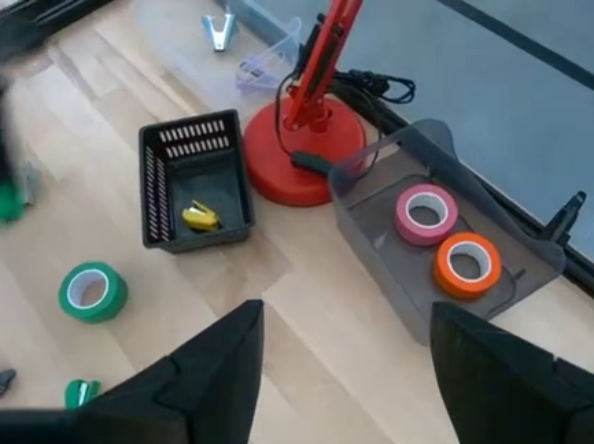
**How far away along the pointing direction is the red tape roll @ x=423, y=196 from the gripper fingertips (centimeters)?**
That'd be 36.5 cm.

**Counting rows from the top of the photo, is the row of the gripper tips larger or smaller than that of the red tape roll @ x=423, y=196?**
The row number is larger for the gripper tips.

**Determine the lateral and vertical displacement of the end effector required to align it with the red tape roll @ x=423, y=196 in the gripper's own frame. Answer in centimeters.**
It's 10.8 cm to the right and 6.3 cm down in the gripper's frame.

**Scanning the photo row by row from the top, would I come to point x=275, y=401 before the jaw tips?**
No.

